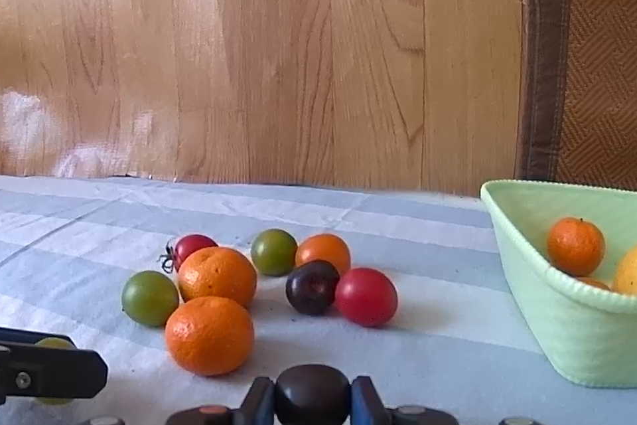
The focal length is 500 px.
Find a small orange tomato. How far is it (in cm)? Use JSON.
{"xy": [323, 252], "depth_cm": 28.0}
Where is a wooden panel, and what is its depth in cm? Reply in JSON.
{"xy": [242, 12], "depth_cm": 45.1}
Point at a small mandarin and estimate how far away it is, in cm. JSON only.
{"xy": [575, 246], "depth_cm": 27.4}
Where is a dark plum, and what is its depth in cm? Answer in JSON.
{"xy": [312, 400], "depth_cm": 13.5}
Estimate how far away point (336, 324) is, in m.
0.249
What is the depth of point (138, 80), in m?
0.525
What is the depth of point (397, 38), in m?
0.417
